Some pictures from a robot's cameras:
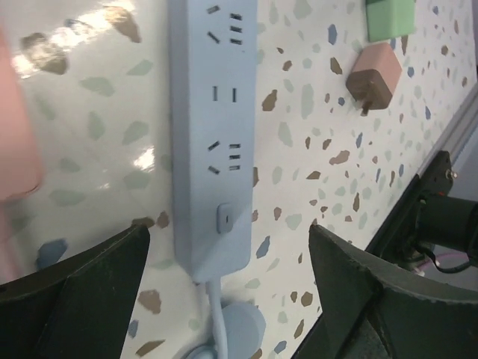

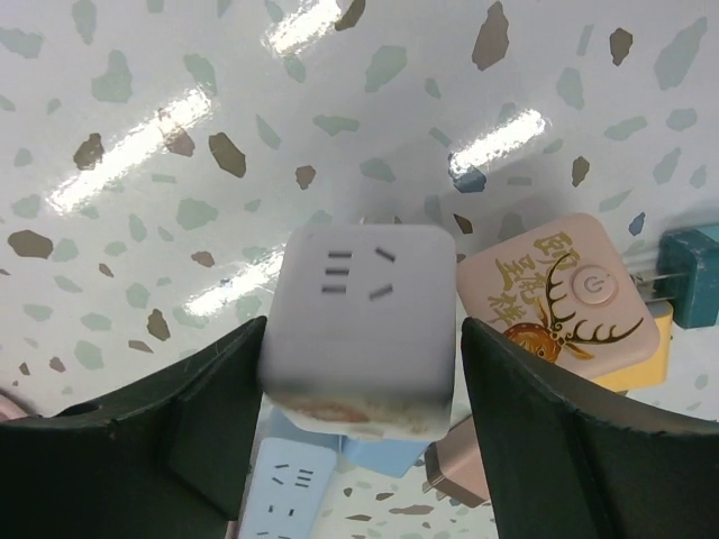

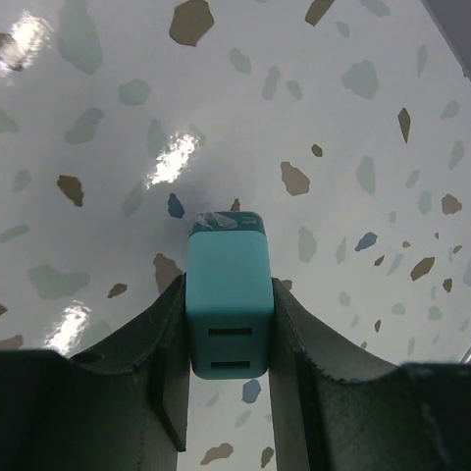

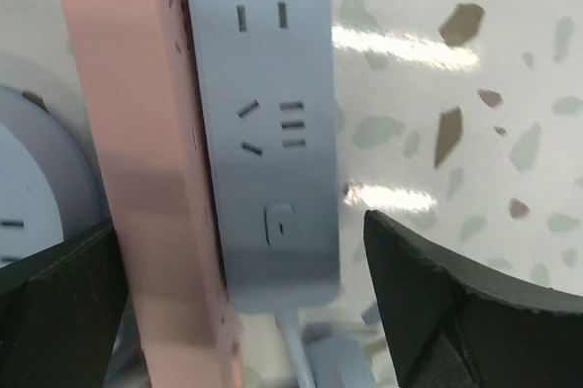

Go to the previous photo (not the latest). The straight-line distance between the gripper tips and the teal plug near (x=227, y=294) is 2.9 centimetres.
